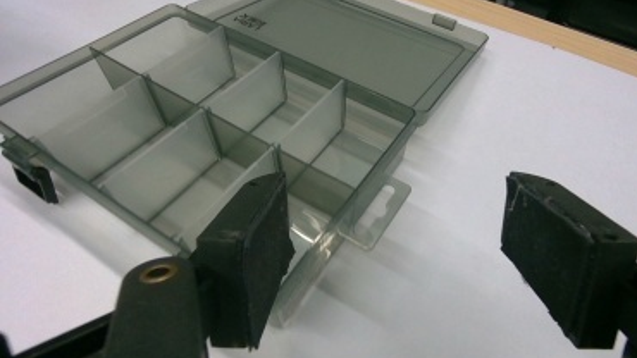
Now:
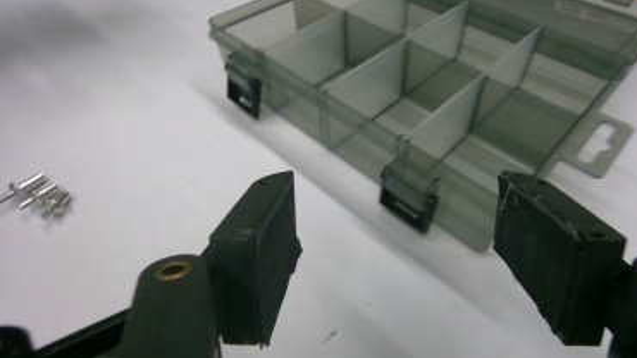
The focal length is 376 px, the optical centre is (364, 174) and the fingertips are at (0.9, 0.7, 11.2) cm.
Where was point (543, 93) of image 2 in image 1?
[364, 135]
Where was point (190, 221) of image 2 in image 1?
out of view
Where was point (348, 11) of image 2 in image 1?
[149, 75]
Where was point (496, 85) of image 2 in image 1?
[288, 156]
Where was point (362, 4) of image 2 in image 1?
[167, 63]
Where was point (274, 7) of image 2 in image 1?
[68, 71]
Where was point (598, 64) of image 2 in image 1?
[398, 113]
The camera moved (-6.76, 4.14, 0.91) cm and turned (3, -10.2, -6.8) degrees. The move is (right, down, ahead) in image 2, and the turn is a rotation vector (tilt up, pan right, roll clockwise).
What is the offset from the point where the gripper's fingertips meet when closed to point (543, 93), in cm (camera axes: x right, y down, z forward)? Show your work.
Match in image 1: (364, 135)
Lens distortion: small
Without the rotation = (364, 135) rotated by (-3, 10.2, 6.8) degrees = (435, 159)
Disparity in x = 435 - 543 = -108 px
Pixels from centre = 435 - 364 = 71 px
Depth = (focal length * move right - pixels from centre * move ahead) / disparity = (376 * (-6.76) - 71 * 0.91) / (-108) = (-2541.76 - 64.61) / (-108) = -2606.37 / (-108) = 24.1 cm
Right of the camera = (x - centre x) * depth / focal length = (543 - 364) * 24.1 / 376 = 11.5 cm
Down from the camera = (y - centre y) * depth / focal length = (93 - 174) * 24.1 / 376 = -5.2 cm
From the fingertips = (right, down, depth) - fingertips = (11.5, -5.2, 24.1) - (0.9, 0.7, 11.2) = (10.6, -5.9, 12.9) cm
Between the fingers? no
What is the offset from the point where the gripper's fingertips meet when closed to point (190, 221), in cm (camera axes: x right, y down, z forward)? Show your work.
Match in image 1: out of view, so can't triangulate
Depth by eye ~ 17.7 cm
Right of the camera = (x - centre x) * depth / focal length = (190 - 364) * 17.7 / 376 = -8.2 cm
Down from the camera = (y - centre y) * depth / focal length = (221 - 174) * 17.7 / 376 = 2.2 cm
From the fingertips = (right, down, depth) - fingertips = (-8.2, 2.2, 17.7) - (0.9, 0.7, 11.2) = (-9.1, 1.5, 6.5) cm
Between the fingers? no
